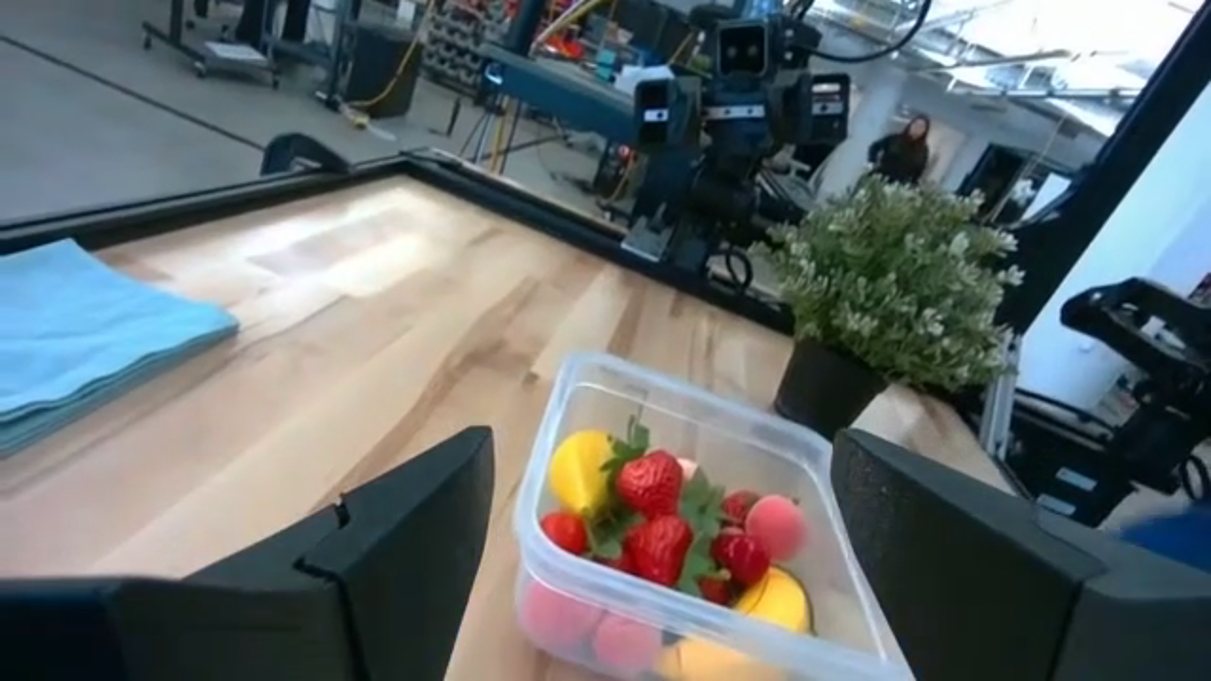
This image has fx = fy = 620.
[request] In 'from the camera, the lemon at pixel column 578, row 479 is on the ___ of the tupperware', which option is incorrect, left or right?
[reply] right
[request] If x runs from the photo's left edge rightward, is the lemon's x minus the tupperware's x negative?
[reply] yes
